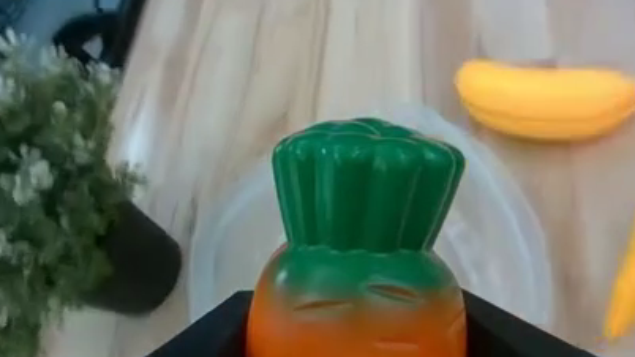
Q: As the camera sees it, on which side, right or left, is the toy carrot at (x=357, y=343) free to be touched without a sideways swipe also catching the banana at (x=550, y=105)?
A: Left
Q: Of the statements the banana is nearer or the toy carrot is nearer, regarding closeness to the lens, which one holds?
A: The toy carrot is nearer
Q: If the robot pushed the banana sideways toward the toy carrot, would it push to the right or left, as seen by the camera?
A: Left
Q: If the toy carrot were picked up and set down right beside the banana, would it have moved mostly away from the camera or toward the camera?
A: Away from the camera
